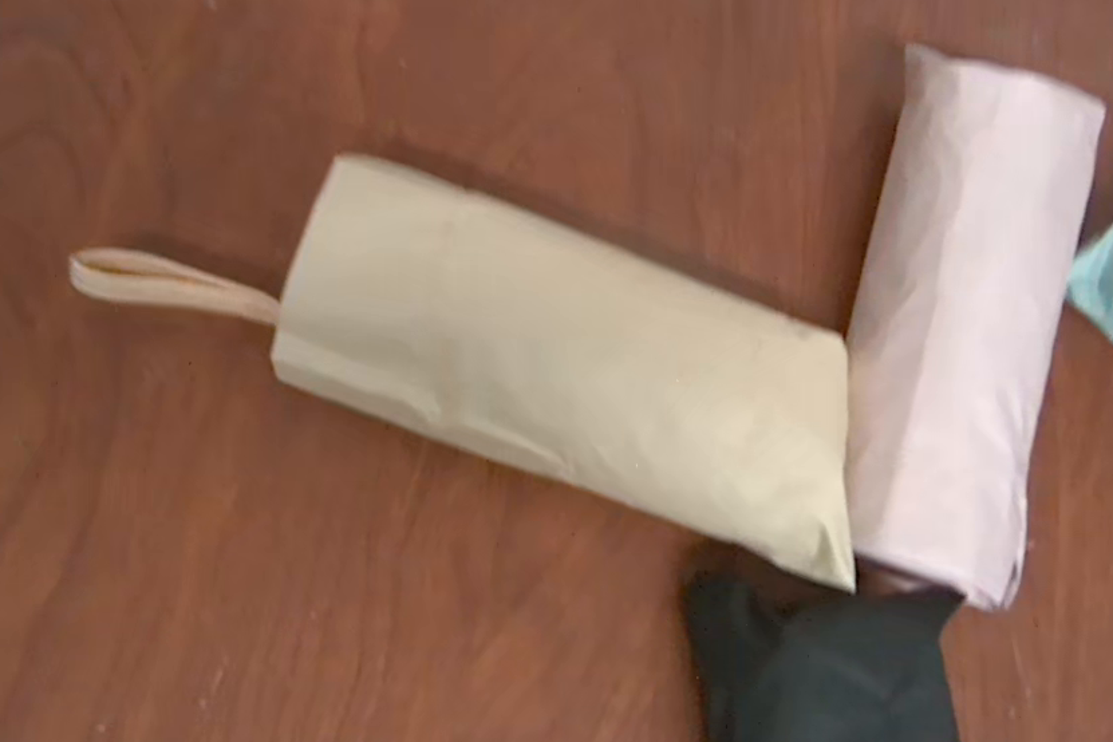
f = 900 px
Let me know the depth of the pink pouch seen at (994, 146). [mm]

292mm

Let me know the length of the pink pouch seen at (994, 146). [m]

0.16m

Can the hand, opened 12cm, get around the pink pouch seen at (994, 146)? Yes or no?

yes

